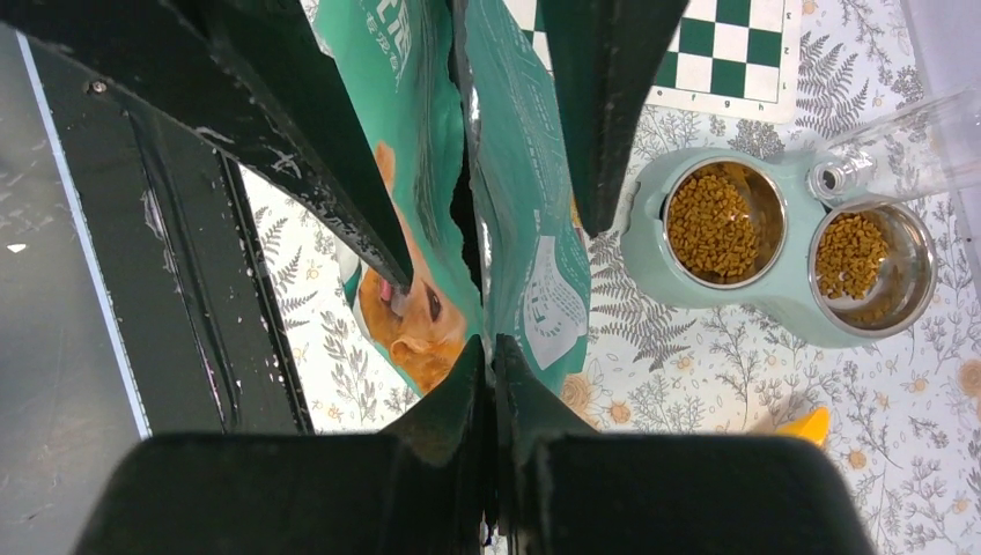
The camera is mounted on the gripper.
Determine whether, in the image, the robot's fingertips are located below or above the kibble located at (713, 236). Below.
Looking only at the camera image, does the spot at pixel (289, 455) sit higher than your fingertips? No.
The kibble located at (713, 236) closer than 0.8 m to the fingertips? Yes.
